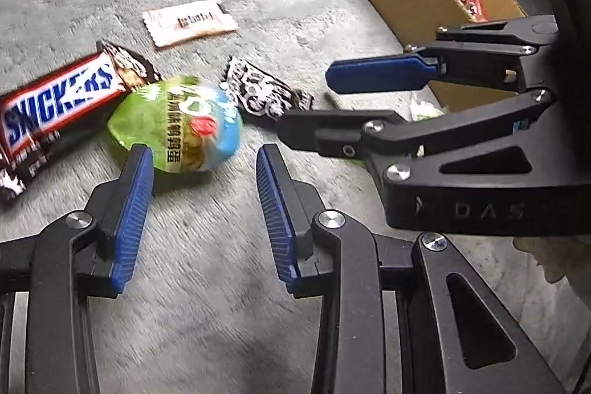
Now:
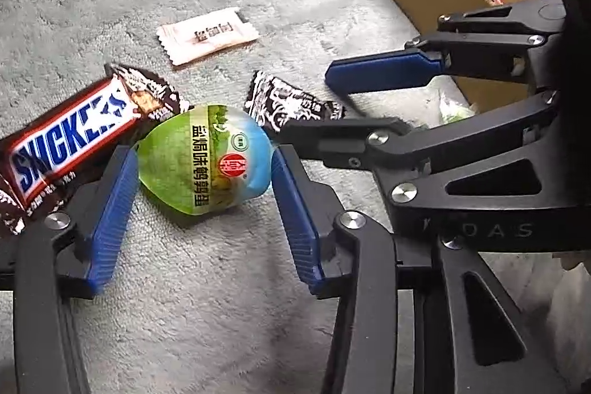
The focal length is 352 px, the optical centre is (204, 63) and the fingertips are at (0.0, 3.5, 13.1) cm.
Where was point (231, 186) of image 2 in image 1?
[201, 145]
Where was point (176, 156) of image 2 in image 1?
[152, 115]
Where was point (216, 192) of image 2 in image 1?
[188, 150]
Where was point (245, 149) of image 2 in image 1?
[215, 113]
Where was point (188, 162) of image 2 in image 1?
[163, 120]
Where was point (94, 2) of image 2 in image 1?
out of view
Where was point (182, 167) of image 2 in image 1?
[157, 125]
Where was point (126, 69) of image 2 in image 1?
[115, 48]
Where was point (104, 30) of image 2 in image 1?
[95, 11]
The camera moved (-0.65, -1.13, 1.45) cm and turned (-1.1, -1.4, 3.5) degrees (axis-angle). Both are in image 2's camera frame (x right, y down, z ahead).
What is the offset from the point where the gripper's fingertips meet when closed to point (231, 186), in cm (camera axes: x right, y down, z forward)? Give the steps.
In image 1: (201, 145)
Lens distortion: too large to triangulate
Depth by eye ≈ 11.8 cm
Right of the camera ≈ 0.9 cm
Down from the camera ≈ 4.3 cm
Offset = (right, down, depth) − fingertips = (0.9, 4.3, 11.8) − (0.0, 3.5, 13.1) = (0.9, 0.8, -1.3) cm
Between the fingers? yes
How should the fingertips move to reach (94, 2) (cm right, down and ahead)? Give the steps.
In image 1: out of view, so can't triangulate
Depth by eye ≈ 17.1 cm
Right of the camera ≈ -5.6 cm
Down from the camera ≈ -3.1 cm
Offset = (right, down, depth) − fingertips = (-5.6, -3.1, 17.1) − (0.0, 3.5, 13.1) = (-5.6, -6.6, 4.0) cm
Between the fingers? no
